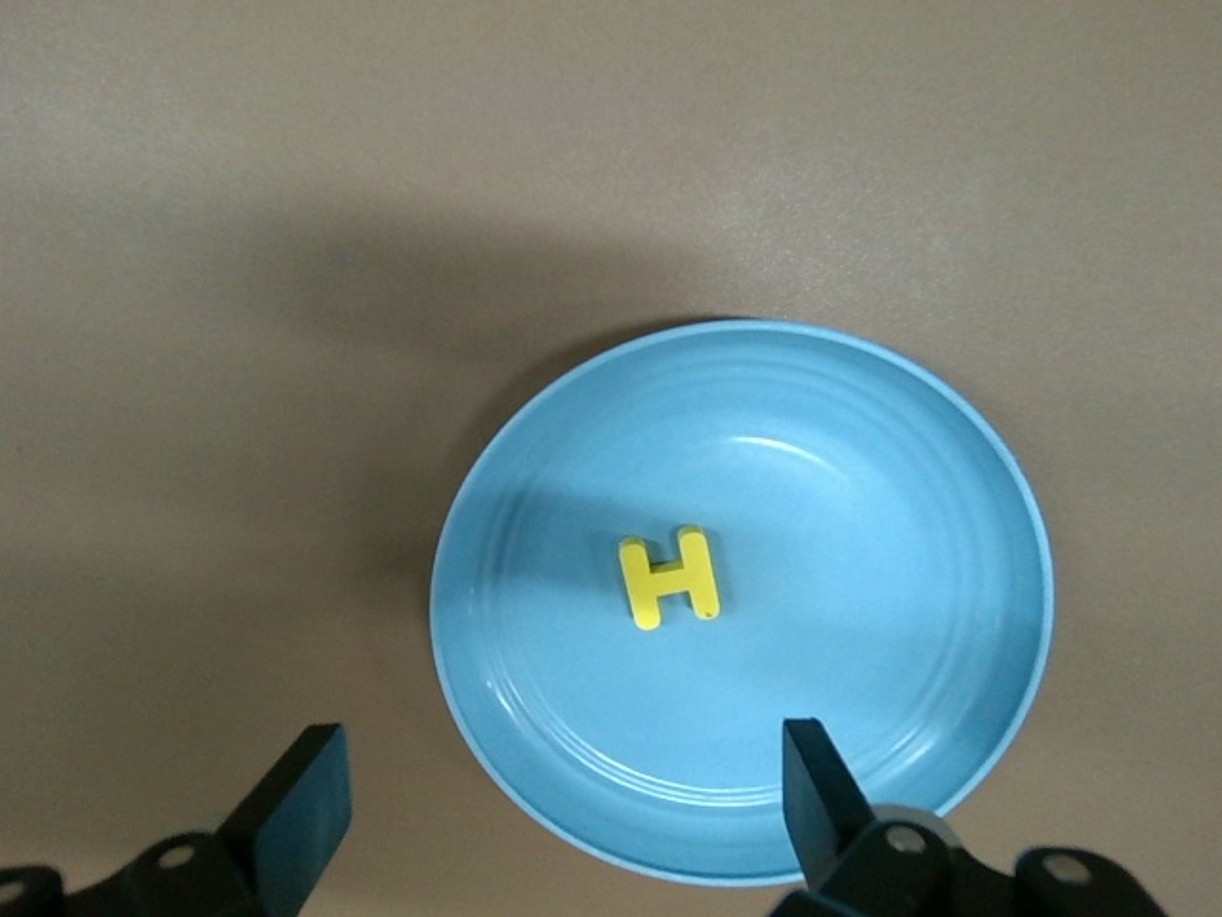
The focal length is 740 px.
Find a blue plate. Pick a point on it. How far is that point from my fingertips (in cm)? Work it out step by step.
Where the fingertips would meet: pixel (566, 730), depth ≈ 16.4 cm
Blue plate: pixel (860, 497), depth ≈ 24.4 cm
Ahead = object depth - fingertip depth = 24.4 - 16.4 = 8.0 cm
Right of the fingertips ≈ 9.2 cm
Down from the fingertips ≈ -4.8 cm
Total distance = √(ahead² + right² + down²) = √(8.0² + 9.2² + (-4.8)²) = 13.1 cm
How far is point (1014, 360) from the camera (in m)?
0.236
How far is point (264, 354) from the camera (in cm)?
24.4
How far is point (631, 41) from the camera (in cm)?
21.8
